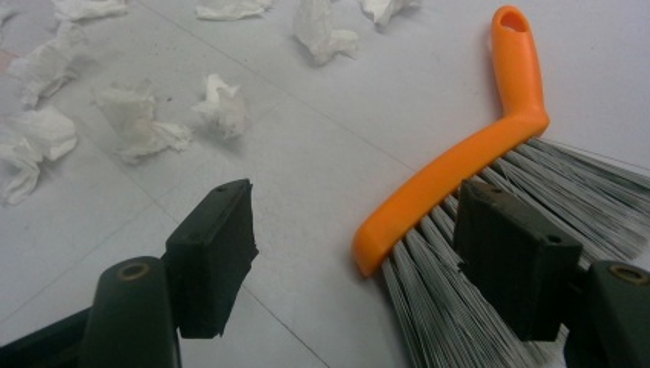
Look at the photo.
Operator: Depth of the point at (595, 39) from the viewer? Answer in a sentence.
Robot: The camera is separated from the point at (595, 39) by 222 mm.
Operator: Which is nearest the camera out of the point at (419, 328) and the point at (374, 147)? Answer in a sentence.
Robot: Of the point at (419, 328) and the point at (374, 147), nearest the camera position is the point at (419, 328).
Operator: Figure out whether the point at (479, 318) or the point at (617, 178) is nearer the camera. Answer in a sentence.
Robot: Of the point at (617, 178) and the point at (479, 318), the lower depth value goes to the point at (479, 318).
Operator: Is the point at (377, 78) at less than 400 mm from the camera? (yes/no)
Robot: Yes
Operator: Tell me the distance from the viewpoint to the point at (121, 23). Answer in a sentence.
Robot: The point at (121, 23) is at a depth of 229 mm.
